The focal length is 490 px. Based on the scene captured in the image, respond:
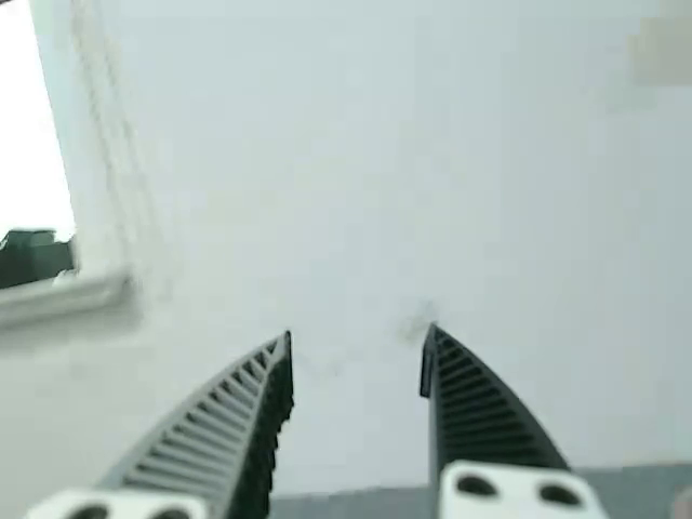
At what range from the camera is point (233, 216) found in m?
0.517

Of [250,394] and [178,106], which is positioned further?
[178,106]

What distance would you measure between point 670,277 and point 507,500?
483 millimetres

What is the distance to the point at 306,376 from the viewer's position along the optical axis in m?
0.517

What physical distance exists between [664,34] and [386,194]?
281 mm

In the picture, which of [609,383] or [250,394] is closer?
[250,394]

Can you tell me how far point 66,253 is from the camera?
0.585 meters

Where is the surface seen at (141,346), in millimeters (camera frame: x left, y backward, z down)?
(217, -552, 105)

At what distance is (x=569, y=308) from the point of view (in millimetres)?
473

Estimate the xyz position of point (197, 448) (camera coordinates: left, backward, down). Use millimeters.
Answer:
(24, -85, 33)

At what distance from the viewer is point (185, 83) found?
51.2 cm

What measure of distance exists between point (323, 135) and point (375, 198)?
3.22 inches

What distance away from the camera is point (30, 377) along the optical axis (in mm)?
581

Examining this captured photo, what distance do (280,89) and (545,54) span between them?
252 millimetres

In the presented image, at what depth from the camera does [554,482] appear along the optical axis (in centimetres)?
7.1

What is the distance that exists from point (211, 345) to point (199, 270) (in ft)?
0.271

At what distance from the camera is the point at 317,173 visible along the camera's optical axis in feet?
1.630

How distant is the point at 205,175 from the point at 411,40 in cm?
24.6

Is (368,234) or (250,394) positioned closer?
(250,394)

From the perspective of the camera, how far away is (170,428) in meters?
0.090

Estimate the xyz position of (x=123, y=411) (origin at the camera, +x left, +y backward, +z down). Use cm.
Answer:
(24.0, -56.3, 18.1)
